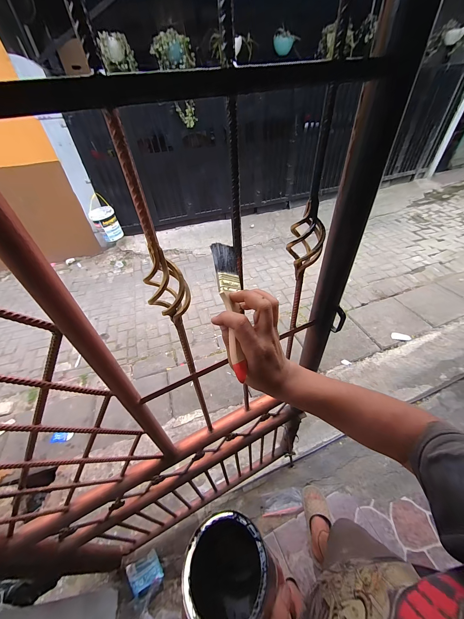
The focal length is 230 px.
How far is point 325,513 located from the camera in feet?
3.51

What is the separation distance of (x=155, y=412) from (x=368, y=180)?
1799 mm

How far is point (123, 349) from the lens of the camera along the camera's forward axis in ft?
6.99

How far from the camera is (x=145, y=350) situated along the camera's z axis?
2110 mm

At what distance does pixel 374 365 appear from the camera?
175.8 cm

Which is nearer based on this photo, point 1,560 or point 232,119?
point 232,119

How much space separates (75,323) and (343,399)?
359 millimetres

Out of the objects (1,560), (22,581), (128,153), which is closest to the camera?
(128,153)

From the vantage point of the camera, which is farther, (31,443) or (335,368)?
(335,368)

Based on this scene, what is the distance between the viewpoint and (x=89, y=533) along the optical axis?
0.68 meters

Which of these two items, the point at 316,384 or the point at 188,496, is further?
the point at 188,496

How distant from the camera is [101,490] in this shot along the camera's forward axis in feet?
1.86

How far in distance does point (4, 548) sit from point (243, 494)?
0.96 m

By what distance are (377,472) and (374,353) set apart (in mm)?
1025

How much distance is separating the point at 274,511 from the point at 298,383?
1205mm

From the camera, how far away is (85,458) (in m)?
0.47

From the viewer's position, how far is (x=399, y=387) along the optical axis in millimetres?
1590

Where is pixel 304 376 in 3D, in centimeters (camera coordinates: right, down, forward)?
(9.8, 9.0, 31.6)

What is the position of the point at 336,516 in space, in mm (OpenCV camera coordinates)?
(491, 969, 1095)

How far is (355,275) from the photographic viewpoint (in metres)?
2.50

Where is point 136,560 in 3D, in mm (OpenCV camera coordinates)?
(-432, 1132, 1053)

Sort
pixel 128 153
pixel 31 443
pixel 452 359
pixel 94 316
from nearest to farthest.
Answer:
pixel 128 153 < pixel 31 443 < pixel 452 359 < pixel 94 316

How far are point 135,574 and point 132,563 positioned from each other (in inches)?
1.54
